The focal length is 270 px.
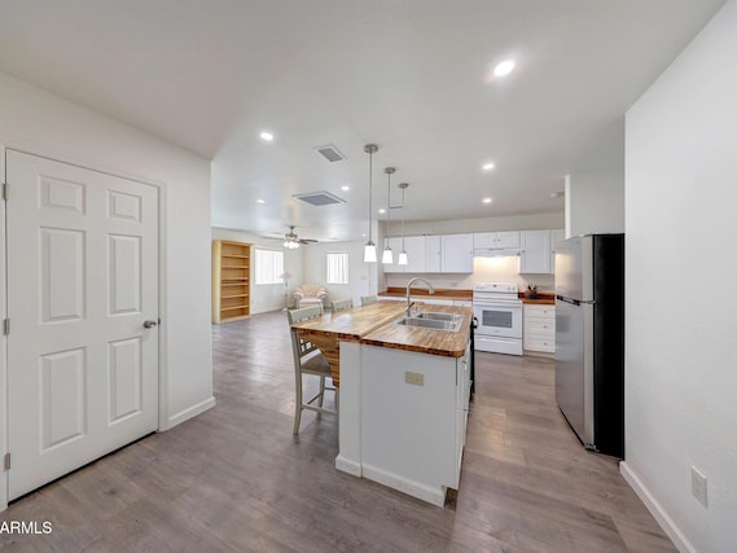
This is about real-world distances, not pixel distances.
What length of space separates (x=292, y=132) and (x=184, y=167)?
1.13m

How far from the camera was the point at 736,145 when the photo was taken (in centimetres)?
107

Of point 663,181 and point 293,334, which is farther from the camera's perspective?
point 293,334

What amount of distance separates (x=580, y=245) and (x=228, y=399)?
3581 millimetres

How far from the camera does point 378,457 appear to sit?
1770 millimetres

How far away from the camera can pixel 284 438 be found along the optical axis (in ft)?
7.31

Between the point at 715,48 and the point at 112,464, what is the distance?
13.6 feet

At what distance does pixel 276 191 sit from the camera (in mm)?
3664

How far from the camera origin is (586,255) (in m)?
2.02

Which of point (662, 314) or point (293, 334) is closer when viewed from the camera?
point (662, 314)

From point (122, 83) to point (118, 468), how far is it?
2.51 meters

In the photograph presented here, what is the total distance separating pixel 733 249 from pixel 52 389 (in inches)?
145

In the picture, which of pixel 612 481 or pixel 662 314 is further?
pixel 612 481

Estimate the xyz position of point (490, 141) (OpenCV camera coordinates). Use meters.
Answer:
(1.04, -1.15, 2.27)

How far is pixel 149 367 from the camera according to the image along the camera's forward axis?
2.25m

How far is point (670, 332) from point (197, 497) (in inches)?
113

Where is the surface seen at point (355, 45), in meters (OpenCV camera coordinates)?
(-0.06, -1.14, 1.33)

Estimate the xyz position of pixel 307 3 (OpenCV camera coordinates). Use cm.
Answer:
(-25, -115, 113)

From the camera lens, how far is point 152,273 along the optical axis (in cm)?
227

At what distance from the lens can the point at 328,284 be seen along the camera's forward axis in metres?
9.12

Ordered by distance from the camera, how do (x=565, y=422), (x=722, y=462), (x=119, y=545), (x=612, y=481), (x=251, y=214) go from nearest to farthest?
(x=722, y=462) → (x=119, y=545) → (x=612, y=481) → (x=565, y=422) → (x=251, y=214)

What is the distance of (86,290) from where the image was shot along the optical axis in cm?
190

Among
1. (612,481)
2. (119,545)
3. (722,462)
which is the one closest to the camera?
(722,462)
